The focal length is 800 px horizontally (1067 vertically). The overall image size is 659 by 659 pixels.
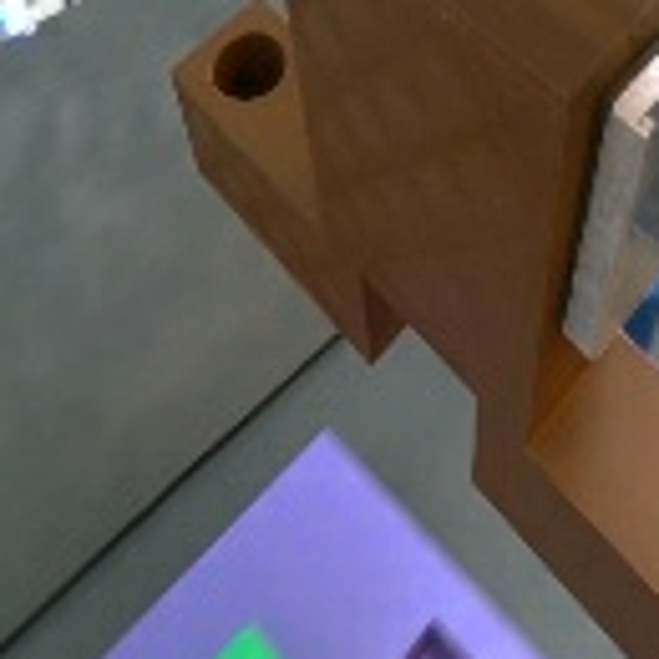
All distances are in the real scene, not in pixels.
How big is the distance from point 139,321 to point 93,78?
0.11m

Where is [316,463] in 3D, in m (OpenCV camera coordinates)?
(-0.006, 0.053, 0.423)

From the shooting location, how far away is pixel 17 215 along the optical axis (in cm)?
43.8

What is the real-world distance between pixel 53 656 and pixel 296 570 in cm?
14.2

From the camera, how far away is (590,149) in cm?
11.2

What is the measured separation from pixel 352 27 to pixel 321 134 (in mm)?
32

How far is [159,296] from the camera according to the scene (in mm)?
475

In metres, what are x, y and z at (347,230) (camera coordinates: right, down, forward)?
(0.004, -0.017, 0.178)

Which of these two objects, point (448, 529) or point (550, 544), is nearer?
point (550, 544)

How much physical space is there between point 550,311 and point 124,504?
0.37 metres

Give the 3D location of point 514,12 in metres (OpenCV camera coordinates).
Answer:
(0.026, -0.033, 0.109)

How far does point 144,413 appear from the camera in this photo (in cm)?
46.9

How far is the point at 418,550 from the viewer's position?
39.3 centimetres

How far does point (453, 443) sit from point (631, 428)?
13.20 inches

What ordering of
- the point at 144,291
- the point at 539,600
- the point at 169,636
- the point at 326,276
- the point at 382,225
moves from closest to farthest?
1. the point at 382,225
2. the point at 326,276
3. the point at 169,636
4. the point at 539,600
5. the point at 144,291

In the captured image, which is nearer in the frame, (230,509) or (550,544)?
(550,544)

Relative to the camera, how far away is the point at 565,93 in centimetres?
10.2

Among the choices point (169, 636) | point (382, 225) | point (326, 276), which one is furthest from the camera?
point (169, 636)

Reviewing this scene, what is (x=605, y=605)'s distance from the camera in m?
0.17

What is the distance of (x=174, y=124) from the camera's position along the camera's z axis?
48.3 cm

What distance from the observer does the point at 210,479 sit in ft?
1.60

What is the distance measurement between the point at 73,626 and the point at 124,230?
16.5cm

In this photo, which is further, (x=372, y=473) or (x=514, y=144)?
(x=372, y=473)
